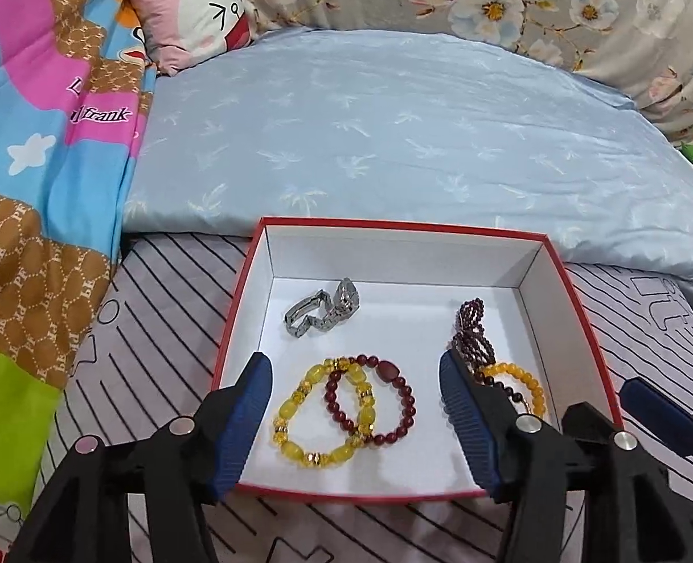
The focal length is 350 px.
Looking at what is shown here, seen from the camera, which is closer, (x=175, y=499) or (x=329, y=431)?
(x=175, y=499)

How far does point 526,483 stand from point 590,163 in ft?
1.819

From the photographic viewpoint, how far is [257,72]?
0.555 meters

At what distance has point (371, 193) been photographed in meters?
0.320

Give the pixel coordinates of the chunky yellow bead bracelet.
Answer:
(319, 419)

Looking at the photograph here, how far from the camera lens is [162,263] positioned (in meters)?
0.293

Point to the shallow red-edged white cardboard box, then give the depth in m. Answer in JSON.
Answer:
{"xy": [552, 327], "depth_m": 0.235}

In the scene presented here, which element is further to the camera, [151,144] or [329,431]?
[151,144]

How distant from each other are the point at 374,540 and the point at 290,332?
158 millimetres

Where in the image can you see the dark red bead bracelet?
[382, 402]

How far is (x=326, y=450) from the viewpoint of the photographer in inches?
7.91

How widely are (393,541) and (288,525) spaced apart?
62 millimetres

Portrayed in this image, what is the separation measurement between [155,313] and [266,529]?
0.187 meters

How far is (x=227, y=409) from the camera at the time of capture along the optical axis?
0.087 meters

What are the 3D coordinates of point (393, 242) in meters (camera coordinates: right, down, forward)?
(0.035, -0.029, 0.260)

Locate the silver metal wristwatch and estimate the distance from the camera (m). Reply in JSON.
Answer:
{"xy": [322, 308], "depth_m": 0.271}

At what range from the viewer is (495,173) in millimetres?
364

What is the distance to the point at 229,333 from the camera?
187mm

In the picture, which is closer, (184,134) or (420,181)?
(420,181)

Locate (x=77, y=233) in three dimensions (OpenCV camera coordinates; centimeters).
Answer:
(-26.3, -4.3, 26.6)

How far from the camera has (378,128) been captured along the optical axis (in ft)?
1.352
